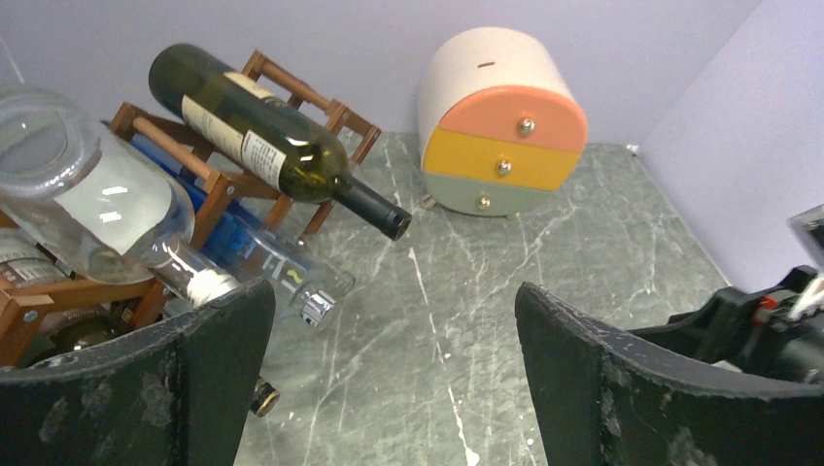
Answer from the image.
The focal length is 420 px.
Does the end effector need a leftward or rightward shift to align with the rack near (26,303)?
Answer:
left
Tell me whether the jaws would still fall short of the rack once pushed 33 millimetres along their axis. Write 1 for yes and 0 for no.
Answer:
1
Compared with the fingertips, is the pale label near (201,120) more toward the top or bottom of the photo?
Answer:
top
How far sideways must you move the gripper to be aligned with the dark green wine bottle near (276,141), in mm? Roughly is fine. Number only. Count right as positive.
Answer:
-115
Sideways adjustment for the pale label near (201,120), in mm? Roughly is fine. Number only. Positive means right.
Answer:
-196
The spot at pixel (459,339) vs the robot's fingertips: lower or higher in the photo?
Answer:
lower
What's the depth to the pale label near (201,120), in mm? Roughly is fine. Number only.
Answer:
397
